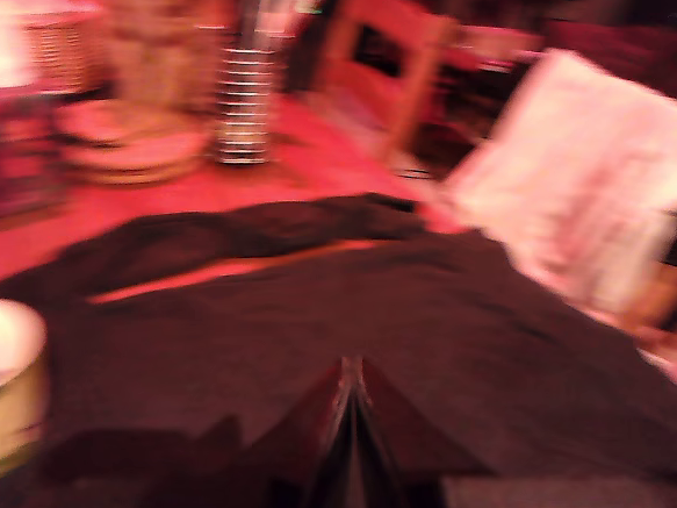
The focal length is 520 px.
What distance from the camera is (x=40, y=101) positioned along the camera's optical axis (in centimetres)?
48.6

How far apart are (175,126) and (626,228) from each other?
555mm

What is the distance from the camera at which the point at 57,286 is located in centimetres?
41.1

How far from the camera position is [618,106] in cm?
65.5

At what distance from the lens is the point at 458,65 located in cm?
232.4

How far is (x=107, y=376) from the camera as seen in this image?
1.245 ft

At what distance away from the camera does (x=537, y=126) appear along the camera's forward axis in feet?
2.396

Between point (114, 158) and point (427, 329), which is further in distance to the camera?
point (114, 158)

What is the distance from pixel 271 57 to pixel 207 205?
192mm

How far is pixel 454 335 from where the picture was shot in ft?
1.534

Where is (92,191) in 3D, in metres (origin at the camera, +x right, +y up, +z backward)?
(-0.276, 0.070, -0.586)

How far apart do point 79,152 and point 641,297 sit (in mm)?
658

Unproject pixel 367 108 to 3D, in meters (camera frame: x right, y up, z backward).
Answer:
(0.055, 0.274, -0.992)

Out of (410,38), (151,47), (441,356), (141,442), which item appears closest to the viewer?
(141,442)

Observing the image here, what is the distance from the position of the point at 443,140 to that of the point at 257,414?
7.986 ft

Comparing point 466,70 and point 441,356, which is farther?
point 466,70

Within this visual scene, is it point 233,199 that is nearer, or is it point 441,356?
point 441,356

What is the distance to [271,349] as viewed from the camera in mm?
425

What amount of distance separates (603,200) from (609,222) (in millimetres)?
30

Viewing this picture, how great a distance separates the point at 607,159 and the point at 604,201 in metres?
0.058

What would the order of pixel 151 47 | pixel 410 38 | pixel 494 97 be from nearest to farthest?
pixel 151 47
pixel 410 38
pixel 494 97

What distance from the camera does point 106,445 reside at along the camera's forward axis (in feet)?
1.103

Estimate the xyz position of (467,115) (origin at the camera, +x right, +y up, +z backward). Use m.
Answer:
(0.559, 0.601, -2.297)
